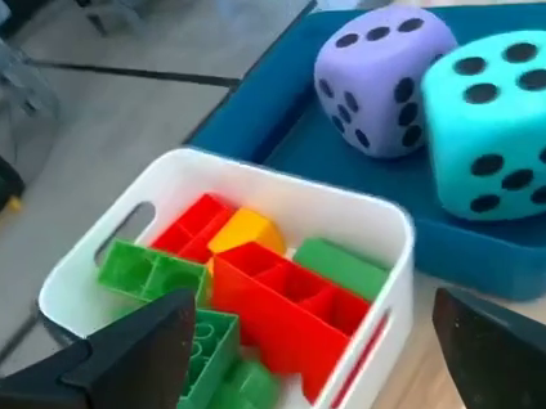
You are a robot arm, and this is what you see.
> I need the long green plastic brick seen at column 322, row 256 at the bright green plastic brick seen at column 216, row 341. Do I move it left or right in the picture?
Left.
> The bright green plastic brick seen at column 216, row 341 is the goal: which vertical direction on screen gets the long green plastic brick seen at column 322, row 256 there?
Down.
